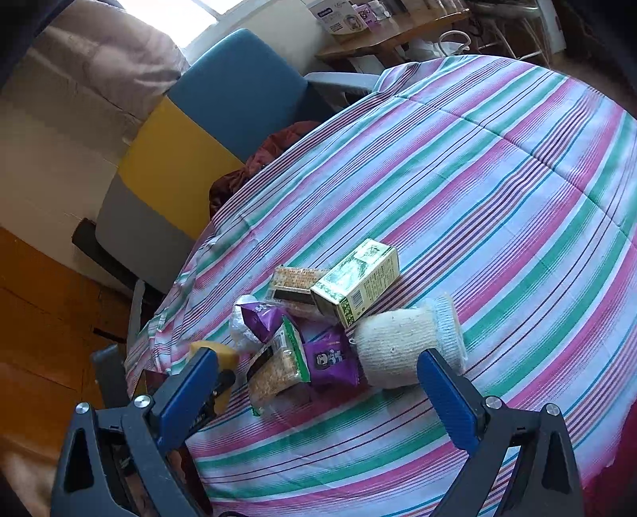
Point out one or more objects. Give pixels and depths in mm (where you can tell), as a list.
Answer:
- purple packet [330,358]: 182 mm
- green box [356,280]: 176 mm
- wooden side table [390,35]
- dark red cloth [262,158]: 502 mm
- tablecloth [497,167]: 175 mm
- cream knitted roll [402,344]: 139 mm

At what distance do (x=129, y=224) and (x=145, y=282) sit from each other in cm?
32.8

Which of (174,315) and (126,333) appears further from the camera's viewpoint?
(126,333)

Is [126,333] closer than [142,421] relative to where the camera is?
No

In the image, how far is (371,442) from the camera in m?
0.16

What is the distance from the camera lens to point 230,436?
0.24 metres

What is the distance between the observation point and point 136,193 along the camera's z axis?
0.74 metres

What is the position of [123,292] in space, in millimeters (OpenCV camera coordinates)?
(-1326, 96, 1286)

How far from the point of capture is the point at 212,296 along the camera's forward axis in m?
0.38

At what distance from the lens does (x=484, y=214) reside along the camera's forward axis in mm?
174

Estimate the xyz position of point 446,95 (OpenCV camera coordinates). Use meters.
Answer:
(0.192, -0.273, 0.250)

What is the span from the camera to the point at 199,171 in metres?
0.77

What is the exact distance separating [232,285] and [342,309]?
0.766 feet

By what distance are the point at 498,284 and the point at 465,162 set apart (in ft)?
0.45

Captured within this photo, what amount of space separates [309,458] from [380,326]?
142 millimetres

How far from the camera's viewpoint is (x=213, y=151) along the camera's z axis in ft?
2.40

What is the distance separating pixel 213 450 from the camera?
0.24 metres

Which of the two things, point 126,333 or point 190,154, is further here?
point 126,333
